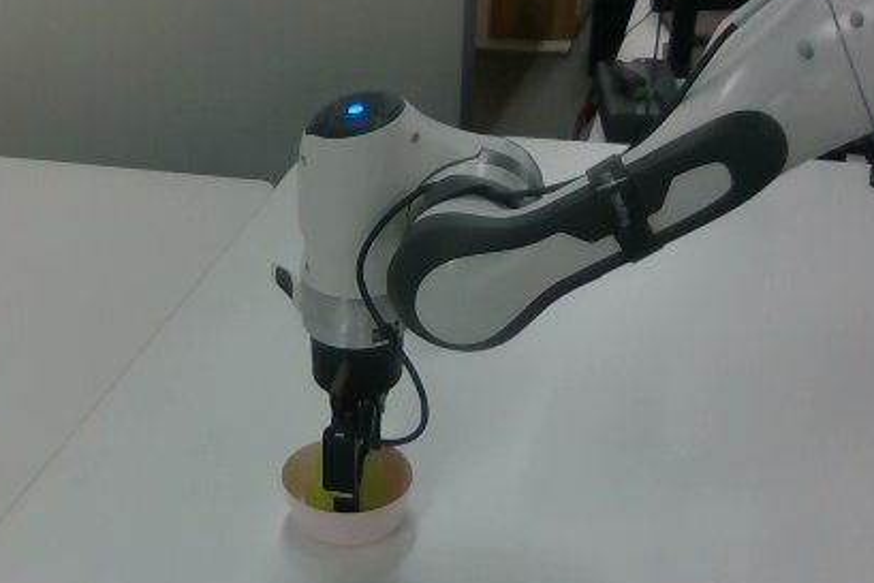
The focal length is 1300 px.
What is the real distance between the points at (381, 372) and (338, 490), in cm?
10.3
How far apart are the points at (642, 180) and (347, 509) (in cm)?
39.3
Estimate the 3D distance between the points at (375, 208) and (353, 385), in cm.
16.1
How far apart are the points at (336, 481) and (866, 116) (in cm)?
46.1
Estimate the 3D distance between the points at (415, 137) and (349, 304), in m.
0.132
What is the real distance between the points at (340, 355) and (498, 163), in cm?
19.4
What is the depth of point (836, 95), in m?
0.779
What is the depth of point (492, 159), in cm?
90.2
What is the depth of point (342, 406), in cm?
104.0
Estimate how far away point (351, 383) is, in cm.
102.3
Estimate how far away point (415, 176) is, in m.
0.914
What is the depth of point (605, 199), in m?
0.804
